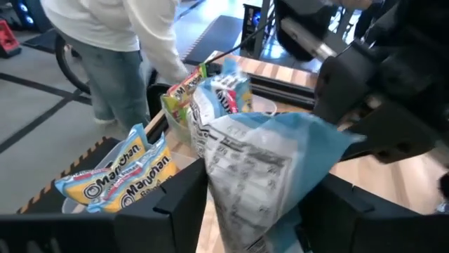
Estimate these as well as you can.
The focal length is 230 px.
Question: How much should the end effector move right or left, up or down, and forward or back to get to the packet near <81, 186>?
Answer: Left: 0.19 metres, down: 0.11 metres, forward: 0.14 metres

